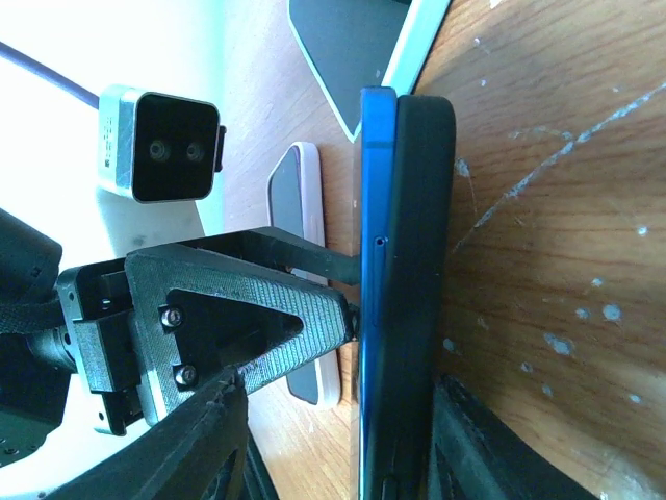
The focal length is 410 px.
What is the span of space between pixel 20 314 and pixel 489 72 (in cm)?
20.1

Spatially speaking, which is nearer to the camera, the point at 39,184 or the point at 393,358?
the point at 393,358

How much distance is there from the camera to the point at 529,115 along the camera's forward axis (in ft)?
0.327

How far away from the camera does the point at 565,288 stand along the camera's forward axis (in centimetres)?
9.1

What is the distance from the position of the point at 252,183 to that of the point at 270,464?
268mm

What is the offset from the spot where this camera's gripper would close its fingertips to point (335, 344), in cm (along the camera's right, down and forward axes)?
(-0.1, -0.3, 3.2)

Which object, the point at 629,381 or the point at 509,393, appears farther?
the point at 509,393

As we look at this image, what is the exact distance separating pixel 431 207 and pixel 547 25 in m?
0.054

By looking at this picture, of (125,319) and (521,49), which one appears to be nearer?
(521,49)

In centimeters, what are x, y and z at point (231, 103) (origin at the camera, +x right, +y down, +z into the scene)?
(-13.6, -19.4, 54.7)

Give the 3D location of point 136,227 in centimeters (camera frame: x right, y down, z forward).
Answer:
(-8.6, -0.9, 17.8)

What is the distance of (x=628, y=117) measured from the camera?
0.078m

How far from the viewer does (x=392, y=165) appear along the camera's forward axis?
0.277 ft

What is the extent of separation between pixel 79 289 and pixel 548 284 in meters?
0.148

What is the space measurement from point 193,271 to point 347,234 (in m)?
0.087

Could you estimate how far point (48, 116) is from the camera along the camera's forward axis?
0.606 meters

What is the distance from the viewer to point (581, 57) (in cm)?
8.7

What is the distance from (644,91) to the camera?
7.5 cm

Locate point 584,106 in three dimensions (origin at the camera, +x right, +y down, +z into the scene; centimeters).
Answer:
(5.4, -3.0, 8.6)

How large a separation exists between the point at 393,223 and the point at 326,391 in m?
0.147

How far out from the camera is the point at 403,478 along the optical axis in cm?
8.8

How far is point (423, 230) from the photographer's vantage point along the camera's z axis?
0.274ft

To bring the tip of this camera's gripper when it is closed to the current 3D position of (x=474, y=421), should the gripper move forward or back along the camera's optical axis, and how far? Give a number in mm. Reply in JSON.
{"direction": "back", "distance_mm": 27}

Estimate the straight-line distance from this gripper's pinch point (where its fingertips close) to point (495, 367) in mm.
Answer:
46

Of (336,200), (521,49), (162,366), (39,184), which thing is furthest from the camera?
(39,184)

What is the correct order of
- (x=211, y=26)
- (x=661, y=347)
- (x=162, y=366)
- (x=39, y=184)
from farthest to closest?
1. (x=211, y=26)
2. (x=39, y=184)
3. (x=162, y=366)
4. (x=661, y=347)

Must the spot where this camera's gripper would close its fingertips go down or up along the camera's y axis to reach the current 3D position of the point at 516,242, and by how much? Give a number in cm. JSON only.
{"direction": "up", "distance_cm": 3.4}
